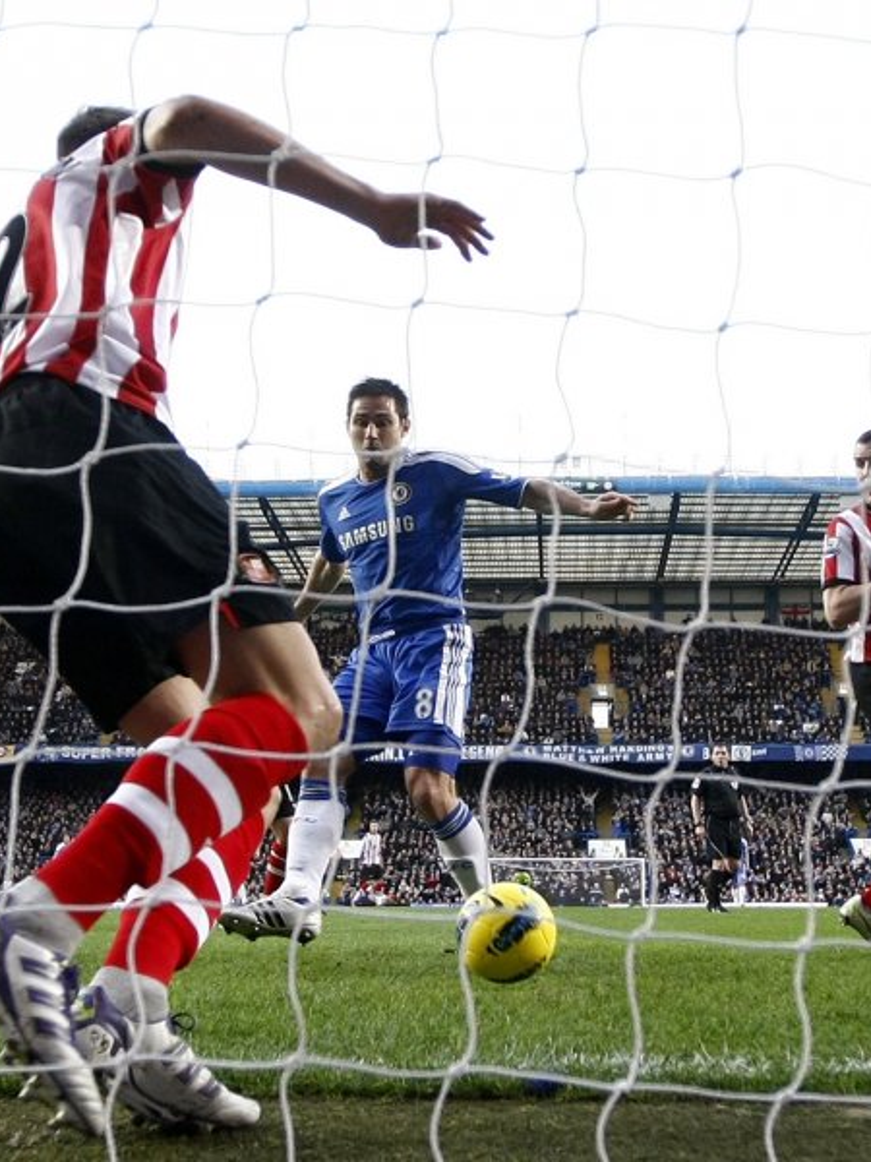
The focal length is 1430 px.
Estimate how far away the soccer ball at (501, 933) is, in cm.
398.4
